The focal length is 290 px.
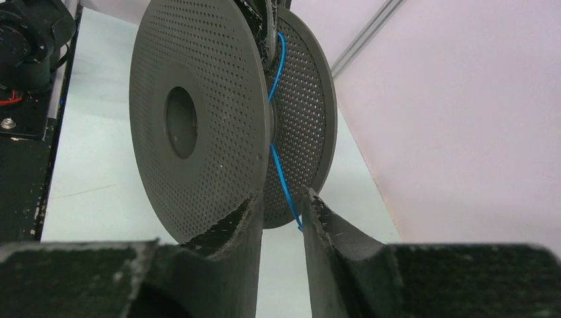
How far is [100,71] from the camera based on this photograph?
507mm

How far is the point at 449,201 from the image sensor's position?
0.654 metres

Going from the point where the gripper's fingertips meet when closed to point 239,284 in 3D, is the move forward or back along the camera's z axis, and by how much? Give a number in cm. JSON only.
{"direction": "back", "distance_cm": 8.0}

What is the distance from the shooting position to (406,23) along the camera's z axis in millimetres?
786

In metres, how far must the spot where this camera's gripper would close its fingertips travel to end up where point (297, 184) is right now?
0.070

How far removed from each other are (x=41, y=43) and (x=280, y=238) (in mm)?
437

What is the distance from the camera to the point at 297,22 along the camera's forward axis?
0.203 m

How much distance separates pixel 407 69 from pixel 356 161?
284 millimetres

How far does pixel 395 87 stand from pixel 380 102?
5.6 centimetres

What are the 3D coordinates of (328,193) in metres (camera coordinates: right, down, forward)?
(0.105, 0.077, 0.658)

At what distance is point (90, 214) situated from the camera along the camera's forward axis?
372 millimetres

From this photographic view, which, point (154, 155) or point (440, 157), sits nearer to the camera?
point (154, 155)

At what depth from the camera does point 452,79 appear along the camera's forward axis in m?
0.673

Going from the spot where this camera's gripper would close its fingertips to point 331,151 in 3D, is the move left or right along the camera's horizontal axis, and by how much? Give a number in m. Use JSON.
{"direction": "right", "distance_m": 0.034}

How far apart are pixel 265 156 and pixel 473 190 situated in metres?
0.634

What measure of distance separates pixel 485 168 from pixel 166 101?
2.132 ft

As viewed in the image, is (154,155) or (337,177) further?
(337,177)

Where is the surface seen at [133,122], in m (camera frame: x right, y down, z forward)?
(-0.143, -0.036, 0.270)

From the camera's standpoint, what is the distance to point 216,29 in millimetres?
165

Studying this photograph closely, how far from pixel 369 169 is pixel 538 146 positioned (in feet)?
1.259

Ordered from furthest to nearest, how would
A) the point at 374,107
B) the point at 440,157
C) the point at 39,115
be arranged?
the point at 374,107
the point at 440,157
the point at 39,115

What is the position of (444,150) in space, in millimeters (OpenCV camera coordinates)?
(385, -22, 672)

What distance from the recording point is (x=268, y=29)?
21.3 cm

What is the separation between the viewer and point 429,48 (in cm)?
72.6

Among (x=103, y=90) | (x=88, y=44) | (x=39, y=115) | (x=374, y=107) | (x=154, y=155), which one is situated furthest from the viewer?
(x=374, y=107)

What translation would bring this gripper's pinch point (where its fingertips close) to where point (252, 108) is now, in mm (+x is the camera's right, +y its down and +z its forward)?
(-16, -45, 4)

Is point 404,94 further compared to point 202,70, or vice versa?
point 404,94
